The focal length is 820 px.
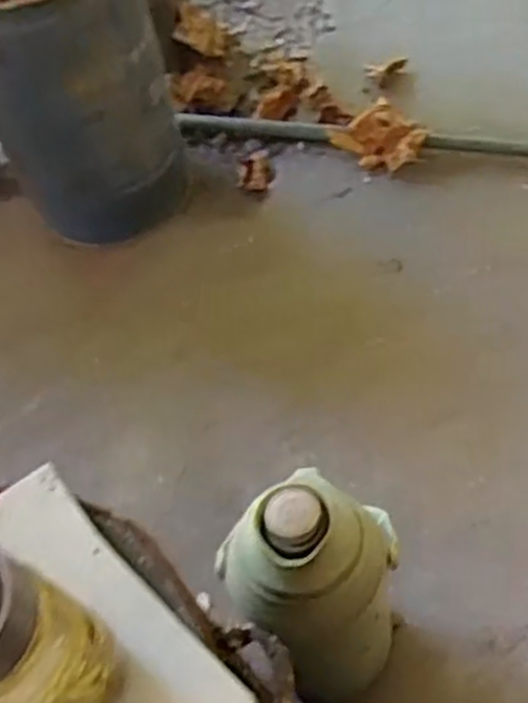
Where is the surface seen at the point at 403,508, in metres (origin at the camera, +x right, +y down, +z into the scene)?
(0.189, 0.212, 1.086)

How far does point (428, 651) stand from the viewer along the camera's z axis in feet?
3.268

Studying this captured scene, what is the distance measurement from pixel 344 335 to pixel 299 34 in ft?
2.383

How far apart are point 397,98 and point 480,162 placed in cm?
21.3

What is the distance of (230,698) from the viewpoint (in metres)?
0.538

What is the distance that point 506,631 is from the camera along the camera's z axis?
99.4 cm

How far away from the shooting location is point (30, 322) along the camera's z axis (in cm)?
137.3

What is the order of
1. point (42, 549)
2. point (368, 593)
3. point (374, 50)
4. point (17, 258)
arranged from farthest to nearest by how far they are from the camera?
point (374, 50) → point (17, 258) → point (368, 593) → point (42, 549)

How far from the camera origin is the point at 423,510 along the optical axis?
1.084m

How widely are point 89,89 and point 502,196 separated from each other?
2.230 ft

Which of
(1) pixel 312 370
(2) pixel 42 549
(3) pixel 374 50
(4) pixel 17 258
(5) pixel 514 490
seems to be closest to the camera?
(2) pixel 42 549

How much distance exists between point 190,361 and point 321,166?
44.0 centimetres

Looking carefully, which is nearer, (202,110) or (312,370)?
(312,370)

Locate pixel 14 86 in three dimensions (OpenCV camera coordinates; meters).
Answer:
(-0.325, -0.348, 1.165)

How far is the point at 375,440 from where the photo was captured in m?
1.177

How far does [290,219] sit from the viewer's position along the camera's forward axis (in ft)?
4.567

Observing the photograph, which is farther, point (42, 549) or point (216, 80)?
point (216, 80)

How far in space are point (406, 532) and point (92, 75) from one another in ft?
2.412

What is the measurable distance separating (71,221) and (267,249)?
316 mm

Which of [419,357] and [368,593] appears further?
[419,357]

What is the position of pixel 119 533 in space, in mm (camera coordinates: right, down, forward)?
(-108, 139, 632)

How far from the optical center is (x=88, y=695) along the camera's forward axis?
50.2 centimetres

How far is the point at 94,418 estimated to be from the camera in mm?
1231
